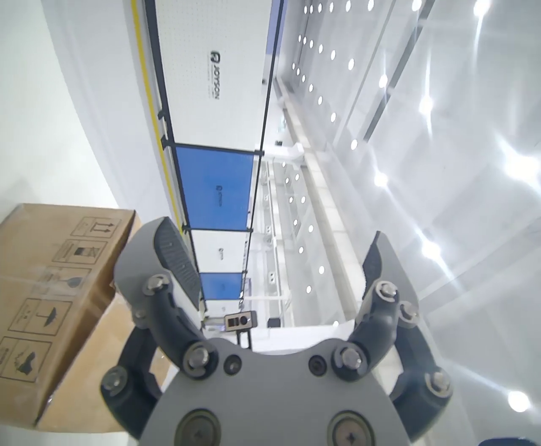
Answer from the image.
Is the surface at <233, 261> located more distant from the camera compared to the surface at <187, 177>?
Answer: yes
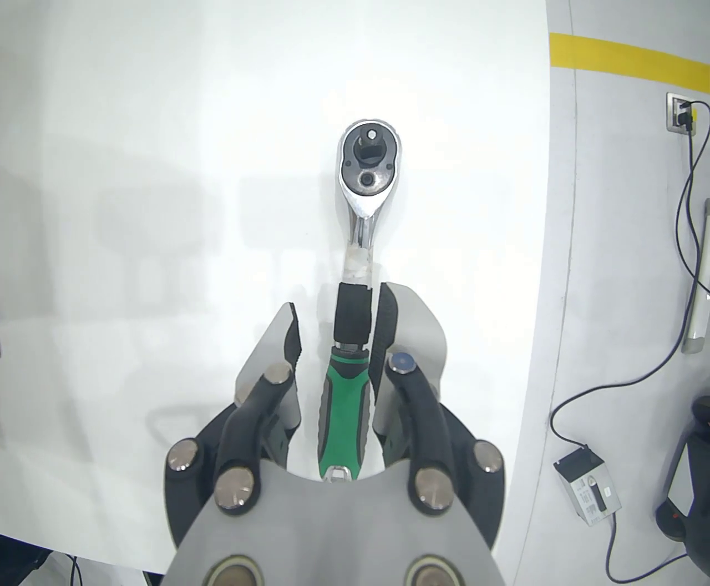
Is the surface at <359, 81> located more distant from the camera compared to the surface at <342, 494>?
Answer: yes
